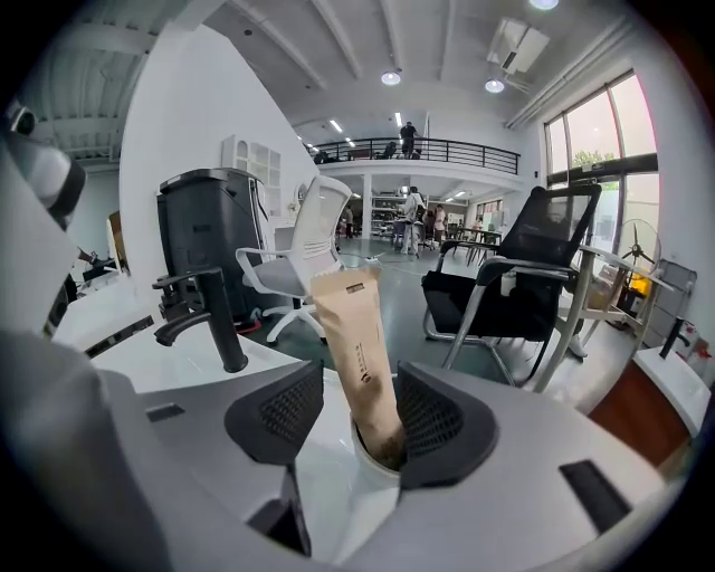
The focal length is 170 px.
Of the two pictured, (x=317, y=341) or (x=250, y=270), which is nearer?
(x=250, y=270)

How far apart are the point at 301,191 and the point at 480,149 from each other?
529.7cm

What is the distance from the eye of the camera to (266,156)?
206.0cm

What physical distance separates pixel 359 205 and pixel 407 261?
3.351 metres

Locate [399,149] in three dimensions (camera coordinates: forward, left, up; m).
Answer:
(4.457, -1.284, 4.155)

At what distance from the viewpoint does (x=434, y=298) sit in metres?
0.621

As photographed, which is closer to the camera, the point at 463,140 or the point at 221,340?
the point at 221,340

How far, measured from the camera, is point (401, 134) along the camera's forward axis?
4166mm

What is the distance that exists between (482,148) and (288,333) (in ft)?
21.316

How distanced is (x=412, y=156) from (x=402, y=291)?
15.977 feet

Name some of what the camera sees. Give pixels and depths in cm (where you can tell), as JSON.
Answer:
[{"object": "tall brown paper sleeve", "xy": [360, 358]}, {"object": "black faucet", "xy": [212, 312], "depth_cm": 20.3}, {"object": "white cup", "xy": [371, 463]}]

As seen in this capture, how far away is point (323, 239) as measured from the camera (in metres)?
0.911

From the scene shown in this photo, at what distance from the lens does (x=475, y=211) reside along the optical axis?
5.294m

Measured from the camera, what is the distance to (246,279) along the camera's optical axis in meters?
0.854

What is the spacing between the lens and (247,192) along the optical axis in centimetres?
89.2

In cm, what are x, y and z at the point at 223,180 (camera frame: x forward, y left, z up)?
(69.9, 73.9, 55.2)

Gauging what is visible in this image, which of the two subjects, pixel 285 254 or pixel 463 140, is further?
pixel 463 140

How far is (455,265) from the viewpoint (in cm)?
293.4
